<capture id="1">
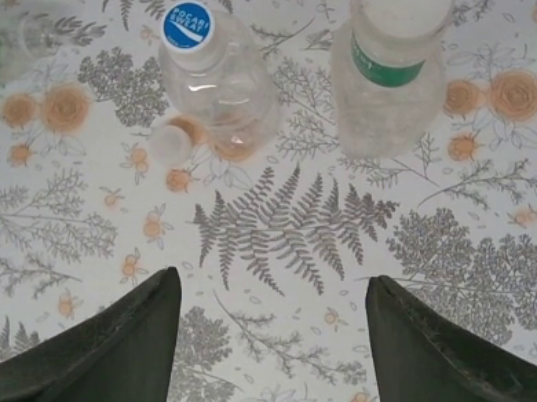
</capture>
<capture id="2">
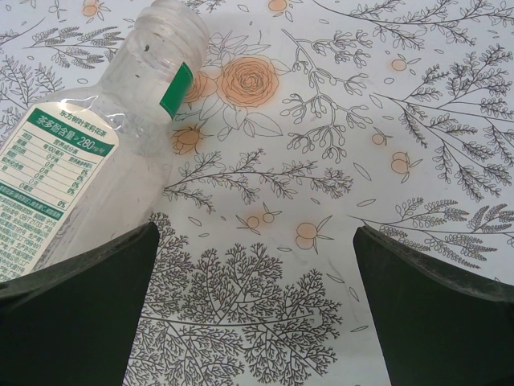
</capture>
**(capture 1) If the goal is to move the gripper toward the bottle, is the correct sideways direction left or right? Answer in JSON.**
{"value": "right"}

